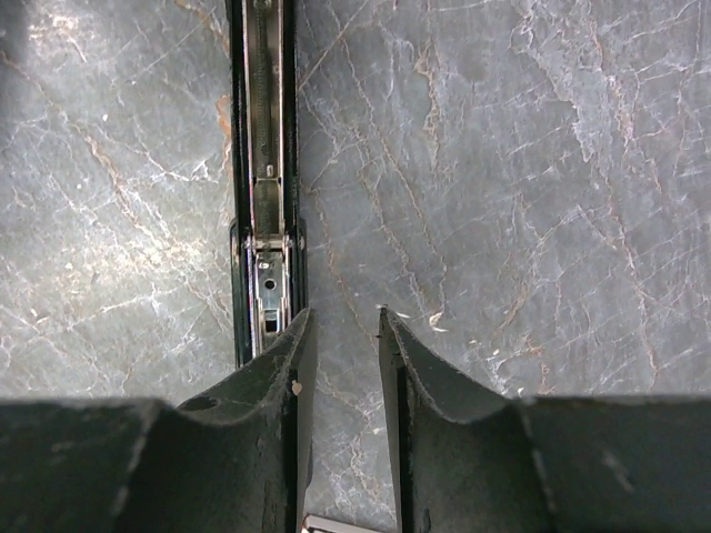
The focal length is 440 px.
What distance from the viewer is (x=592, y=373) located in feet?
0.812

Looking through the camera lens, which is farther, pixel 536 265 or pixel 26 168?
pixel 536 265

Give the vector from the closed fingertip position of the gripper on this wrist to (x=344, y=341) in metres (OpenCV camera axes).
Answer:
(-0.002, 0.018, 0.063)

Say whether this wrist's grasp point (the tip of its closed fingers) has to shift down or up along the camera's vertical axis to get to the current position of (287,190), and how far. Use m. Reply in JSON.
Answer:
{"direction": "up", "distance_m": 0.046}

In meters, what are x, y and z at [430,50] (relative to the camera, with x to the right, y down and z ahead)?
(0.031, -0.089, 0.176)

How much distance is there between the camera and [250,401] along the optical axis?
0.252 feet

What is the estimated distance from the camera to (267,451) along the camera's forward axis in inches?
2.41

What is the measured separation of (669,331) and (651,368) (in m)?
0.024

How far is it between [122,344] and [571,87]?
231 mm

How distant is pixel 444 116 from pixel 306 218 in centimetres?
7.4

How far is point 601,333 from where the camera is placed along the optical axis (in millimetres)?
239

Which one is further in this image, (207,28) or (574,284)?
(574,284)

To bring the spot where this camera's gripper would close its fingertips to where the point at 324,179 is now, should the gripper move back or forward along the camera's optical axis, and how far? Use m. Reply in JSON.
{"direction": "forward", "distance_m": 0.036}

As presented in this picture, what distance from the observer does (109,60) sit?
0.158 metres

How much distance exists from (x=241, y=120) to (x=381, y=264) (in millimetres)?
89

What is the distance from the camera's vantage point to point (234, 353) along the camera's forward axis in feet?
0.664

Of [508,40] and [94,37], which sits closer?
[94,37]

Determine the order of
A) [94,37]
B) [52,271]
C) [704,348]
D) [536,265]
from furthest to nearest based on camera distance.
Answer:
[704,348], [536,265], [52,271], [94,37]

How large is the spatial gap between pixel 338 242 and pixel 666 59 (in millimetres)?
171

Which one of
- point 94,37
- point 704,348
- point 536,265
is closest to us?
point 94,37

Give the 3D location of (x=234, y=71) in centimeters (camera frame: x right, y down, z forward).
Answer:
(-4.0, -6.7, 14.7)

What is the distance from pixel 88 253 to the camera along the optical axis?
17.8cm

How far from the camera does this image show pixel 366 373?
22.0 cm

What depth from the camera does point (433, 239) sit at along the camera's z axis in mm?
203

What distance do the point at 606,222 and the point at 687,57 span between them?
0.264 ft

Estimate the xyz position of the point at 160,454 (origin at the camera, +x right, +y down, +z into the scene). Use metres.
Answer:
(-0.016, 0.015, 0.035)

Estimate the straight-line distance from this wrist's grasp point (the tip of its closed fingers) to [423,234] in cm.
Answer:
7.1
